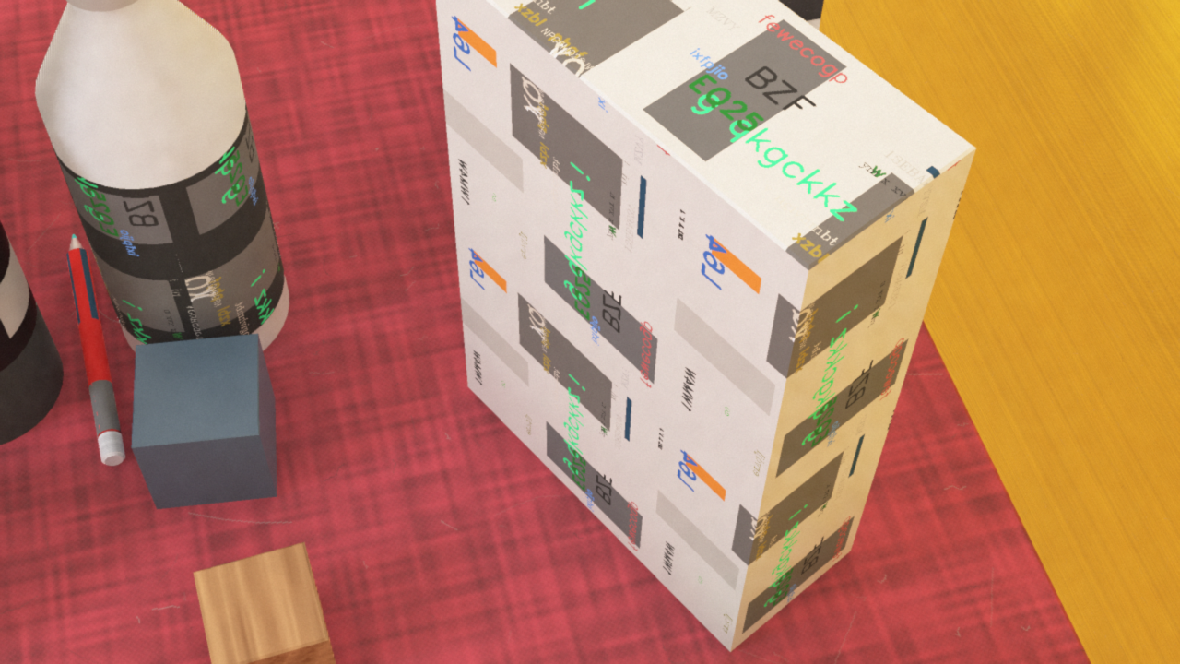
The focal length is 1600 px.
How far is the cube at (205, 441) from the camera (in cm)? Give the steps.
Actual span ≈ 6.1 cm
Endpoints: (195, 339), (211, 502)
Span in pixels = sqrt((211 - 195)^2 + (502 - 339)^2) = 164 px
Distance from the camera = focal length * actual span / span in pixels = 1600 * 6.1 / 164 = 59.5 cm
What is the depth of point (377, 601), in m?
0.575
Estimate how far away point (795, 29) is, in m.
0.435
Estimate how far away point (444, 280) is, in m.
0.660
